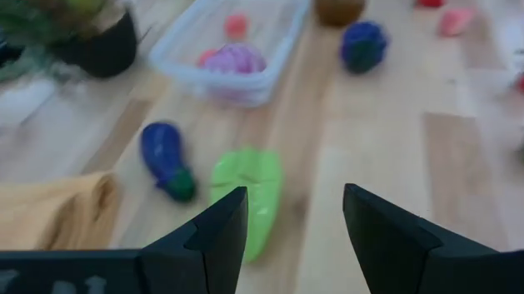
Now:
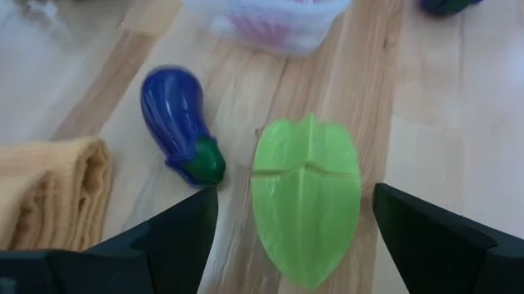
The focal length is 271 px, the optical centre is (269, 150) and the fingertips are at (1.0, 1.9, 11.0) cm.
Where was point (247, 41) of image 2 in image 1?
[218, 99]
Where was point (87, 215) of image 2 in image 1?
[101, 224]
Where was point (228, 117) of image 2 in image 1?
[203, 152]
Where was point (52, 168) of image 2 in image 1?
[78, 192]
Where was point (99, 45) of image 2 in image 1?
[113, 110]
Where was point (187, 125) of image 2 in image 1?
[171, 160]
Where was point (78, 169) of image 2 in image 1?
[96, 192]
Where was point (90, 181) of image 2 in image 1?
[104, 201]
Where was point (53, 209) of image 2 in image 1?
[78, 220]
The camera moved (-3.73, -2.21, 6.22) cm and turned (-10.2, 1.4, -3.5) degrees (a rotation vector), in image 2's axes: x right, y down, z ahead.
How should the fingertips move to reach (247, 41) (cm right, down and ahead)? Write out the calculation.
Same point in image 1: (218, 99)
Lens distortion: small
Without the rotation = (218, 99) rotated by (10.2, -1.4, 3.5) degrees = (213, 43)
Disparity in x = 213 - 247 = -34 px
Pixels from centre = 213 - 269 = -56 px
Depth = (focal length · move right - pixels from centre · move ahead) / disparity = (271 · (-3.73) - (-56) · 6.22) / (-34) = (-1010.83 - (-348.32)) / (-34) = -662.51 / (-34) = 19.5 cm
Right of the camera = (x - centre x) · depth / focal length = (247 - 269) · 19.5 / 271 = -1.6 cm
Down from the camera = (y - centre y) · depth / focal length = (41 - 150) · 19.5 / 271 = -7.8 cm
Offset = (right, down, depth) - fingertips = (-1.6, -7.8, 19.5) - (1.0, 1.9, 11.0) = (-2.6, -9.7, 8.5) cm
Between the fingers? no
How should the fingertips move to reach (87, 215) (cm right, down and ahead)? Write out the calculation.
Same point in image 1: (101, 224)
Lens distortion: small
Without the rotation = (101, 224) rotated by (10.2, -1.4, 3.5) degrees = (94, 165)
Disparity in y = 165 - 215 = -50 px
Pixels from centre = 165 - 150 = 15 px
Depth = (focal length · move down - pixels from centre · move ahead) / disparity = (271 · (-2.21) - 15 · 6.22) / (-50) = (-598.91 - 93.3) / (-50) = -692.21 / (-50) = 13.8 cm
Right of the camera = (x - centre x) · depth / focal length = (87 - 269) · 13.8 / 271 = -9.3 cm
Down from the camera = (y - centre y) · depth / focal length = (215 - 150) · 13.8 / 271 = 3.3 cm
Offset = (right, down, depth) - fingertips = (-9.3, 3.3, 13.8) - (1.0, 1.9, 11.0) = (-10.3, 1.4, 2.8) cm
Between the fingers? no
